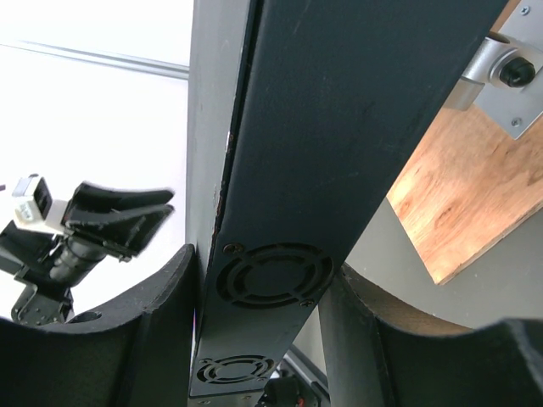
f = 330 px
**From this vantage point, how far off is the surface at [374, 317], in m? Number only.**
0.073

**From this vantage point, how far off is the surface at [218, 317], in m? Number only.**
0.116

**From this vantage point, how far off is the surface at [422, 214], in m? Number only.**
0.421

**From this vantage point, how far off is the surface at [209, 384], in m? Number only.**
0.166

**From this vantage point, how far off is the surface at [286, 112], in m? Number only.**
0.062

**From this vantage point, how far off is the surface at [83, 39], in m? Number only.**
0.823

